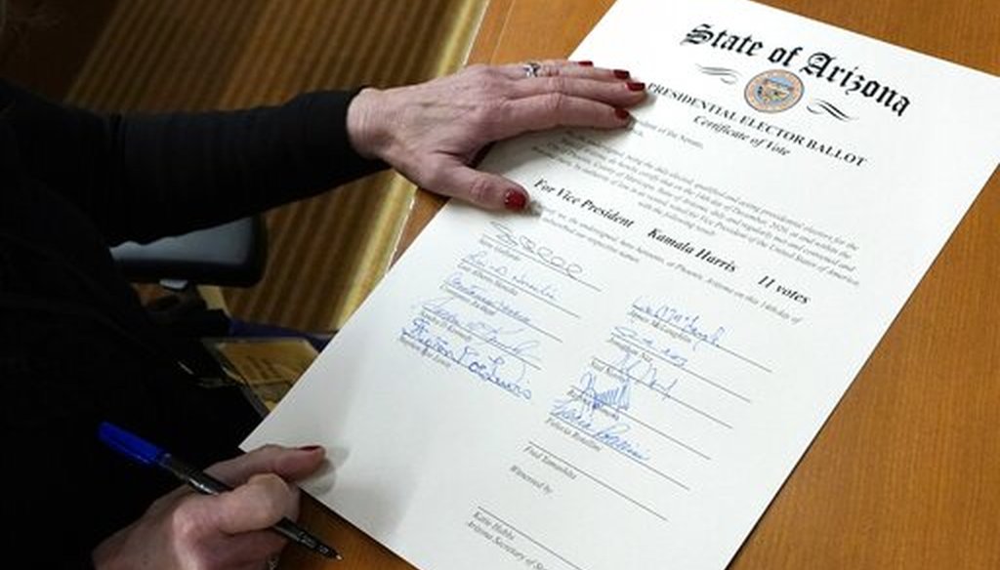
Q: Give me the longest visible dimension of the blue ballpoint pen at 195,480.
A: around 14.0 cm
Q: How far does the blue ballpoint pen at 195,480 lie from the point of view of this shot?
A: around 76.2 cm
